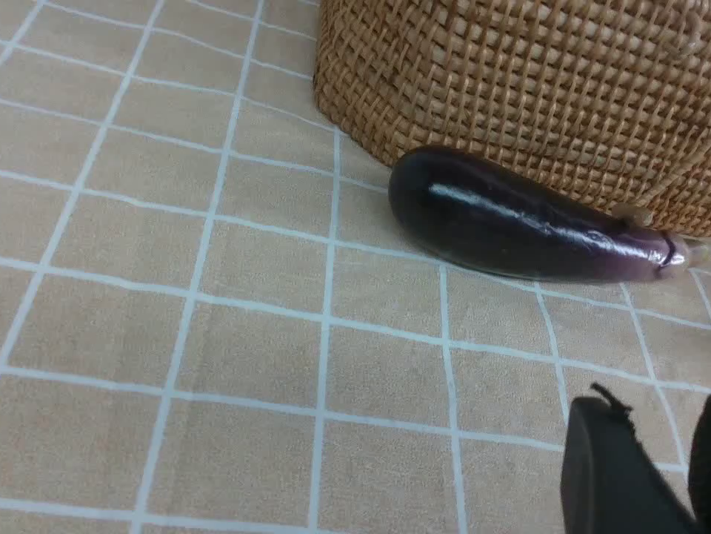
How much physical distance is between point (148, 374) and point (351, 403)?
2.71 inches

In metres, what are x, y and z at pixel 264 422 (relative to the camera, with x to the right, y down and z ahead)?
(-0.030, 0.051, 0.222)

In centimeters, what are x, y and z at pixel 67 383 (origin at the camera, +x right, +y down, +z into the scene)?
(-8.8, 3.6, 21.1)

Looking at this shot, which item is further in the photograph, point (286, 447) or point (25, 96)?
point (25, 96)

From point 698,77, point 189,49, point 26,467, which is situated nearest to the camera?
point 26,467

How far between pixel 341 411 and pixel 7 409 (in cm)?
10.2

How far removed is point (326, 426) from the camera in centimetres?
22.8

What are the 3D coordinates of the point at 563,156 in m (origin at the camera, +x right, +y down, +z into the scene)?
(0.098, -0.052, 0.311)

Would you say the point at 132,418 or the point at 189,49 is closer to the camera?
the point at 132,418

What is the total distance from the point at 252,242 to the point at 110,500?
118 mm

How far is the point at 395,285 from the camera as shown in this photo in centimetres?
28.8

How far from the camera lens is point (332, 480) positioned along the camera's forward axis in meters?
0.215

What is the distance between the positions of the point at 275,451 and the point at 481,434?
78 mm

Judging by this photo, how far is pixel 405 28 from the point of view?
0.289 m

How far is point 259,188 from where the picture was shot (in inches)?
11.92

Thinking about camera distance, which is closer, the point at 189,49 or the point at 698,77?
the point at 698,77

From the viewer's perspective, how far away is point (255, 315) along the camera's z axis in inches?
9.93

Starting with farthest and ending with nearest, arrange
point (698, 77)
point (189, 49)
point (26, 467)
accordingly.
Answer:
1. point (189, 49)
2. point (698, 77)
3. point (26, 467)

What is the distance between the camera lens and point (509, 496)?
232mm

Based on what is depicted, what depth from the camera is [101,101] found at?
0.310 m

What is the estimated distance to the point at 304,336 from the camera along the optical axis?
0.253m

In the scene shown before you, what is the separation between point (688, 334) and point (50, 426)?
0.288 meters

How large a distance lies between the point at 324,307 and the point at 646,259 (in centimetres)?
16.9
